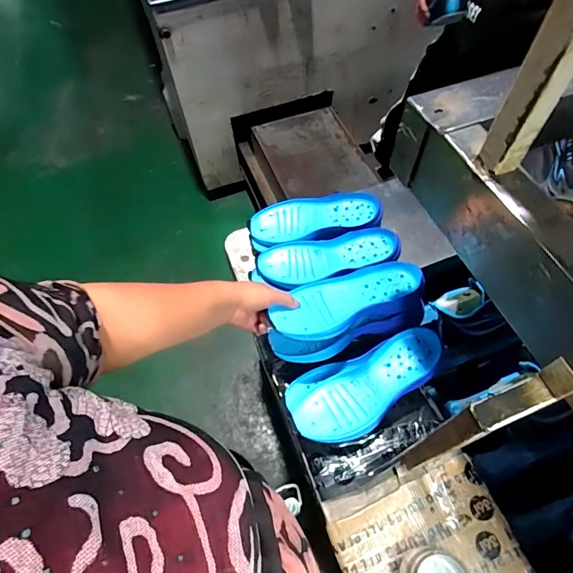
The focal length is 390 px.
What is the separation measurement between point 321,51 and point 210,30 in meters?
0.406

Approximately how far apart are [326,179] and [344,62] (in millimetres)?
505

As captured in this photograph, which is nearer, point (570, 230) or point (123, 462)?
point (123, 462)

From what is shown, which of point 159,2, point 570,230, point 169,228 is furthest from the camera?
point 169,228

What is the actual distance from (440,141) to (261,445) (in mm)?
1178

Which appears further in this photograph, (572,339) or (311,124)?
(311,124)

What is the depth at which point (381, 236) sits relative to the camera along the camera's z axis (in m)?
0.749

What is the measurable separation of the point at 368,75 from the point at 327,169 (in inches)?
21.35

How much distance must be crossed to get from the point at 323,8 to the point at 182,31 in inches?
18.37

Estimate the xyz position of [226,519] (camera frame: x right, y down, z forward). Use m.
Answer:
(-0.034, 0.133, 0.224)

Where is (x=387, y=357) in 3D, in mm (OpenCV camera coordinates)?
(167, 117, 651)

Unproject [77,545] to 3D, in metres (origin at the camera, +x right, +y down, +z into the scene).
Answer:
(-0.088, 0.109, 0.167)

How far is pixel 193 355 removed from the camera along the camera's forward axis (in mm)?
1432

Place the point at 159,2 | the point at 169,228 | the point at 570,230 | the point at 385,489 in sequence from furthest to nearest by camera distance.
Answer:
the point at 169,228
the point at 159,2
the point at 385,489
the point at 570,230

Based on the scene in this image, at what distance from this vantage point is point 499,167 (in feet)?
1.088

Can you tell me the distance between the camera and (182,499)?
21.5 centimetres

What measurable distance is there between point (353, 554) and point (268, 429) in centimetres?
81.7

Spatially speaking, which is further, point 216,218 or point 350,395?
point 216,218

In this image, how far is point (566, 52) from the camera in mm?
249

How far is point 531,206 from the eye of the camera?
32.2 centimetres

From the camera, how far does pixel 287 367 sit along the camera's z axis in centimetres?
69.8

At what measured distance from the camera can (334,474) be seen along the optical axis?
2.010ft

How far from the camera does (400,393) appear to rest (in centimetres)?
61.4
